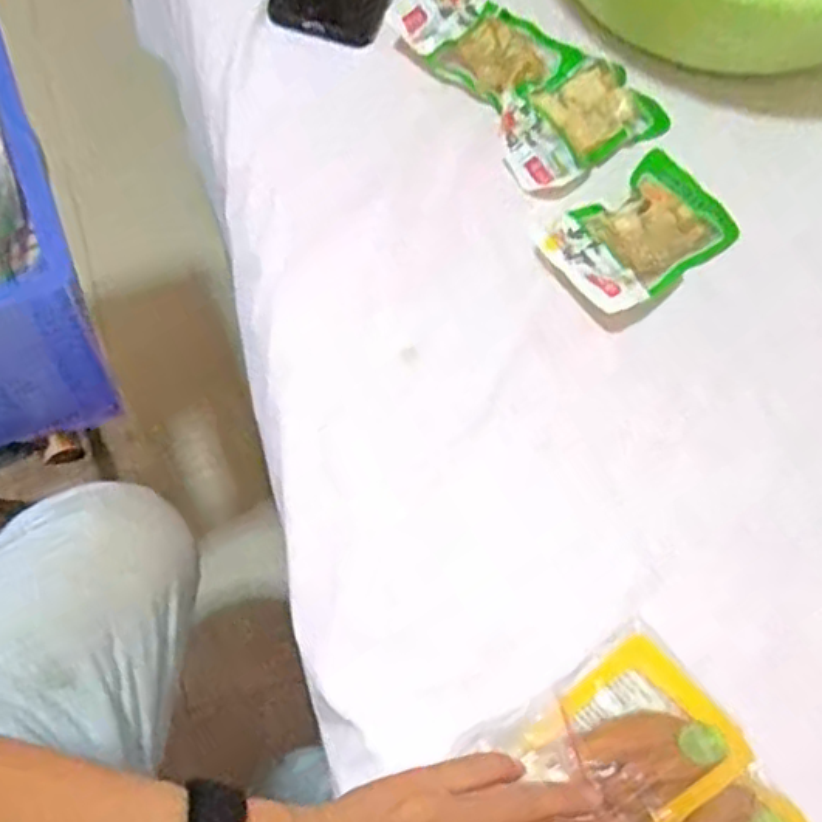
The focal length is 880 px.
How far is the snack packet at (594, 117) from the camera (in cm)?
58.8
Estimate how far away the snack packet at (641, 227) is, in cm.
55.8
